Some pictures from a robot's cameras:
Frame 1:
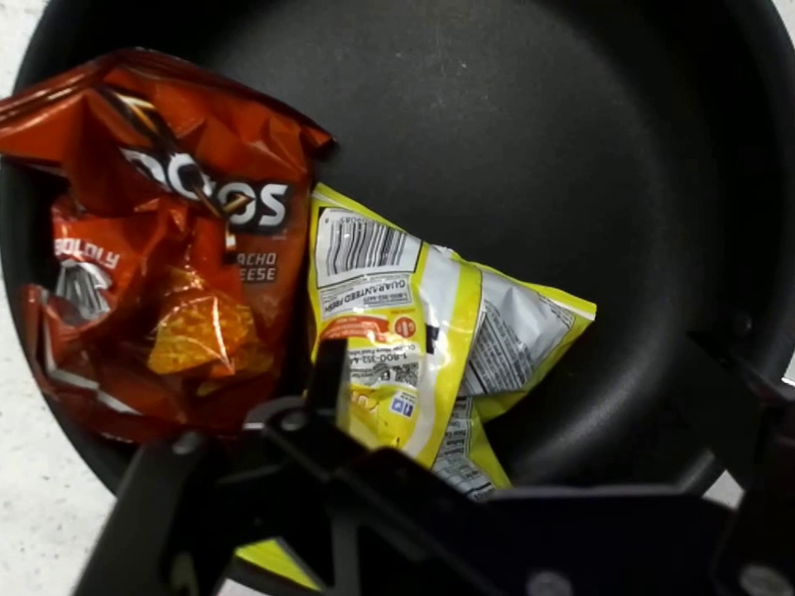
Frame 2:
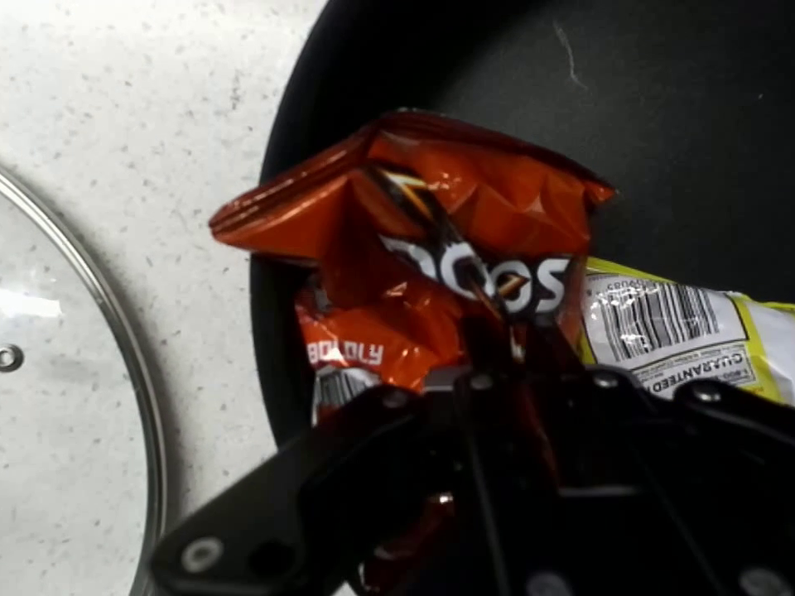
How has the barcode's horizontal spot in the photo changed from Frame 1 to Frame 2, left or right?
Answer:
Right.
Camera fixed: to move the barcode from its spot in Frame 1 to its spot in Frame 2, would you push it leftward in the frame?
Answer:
No.
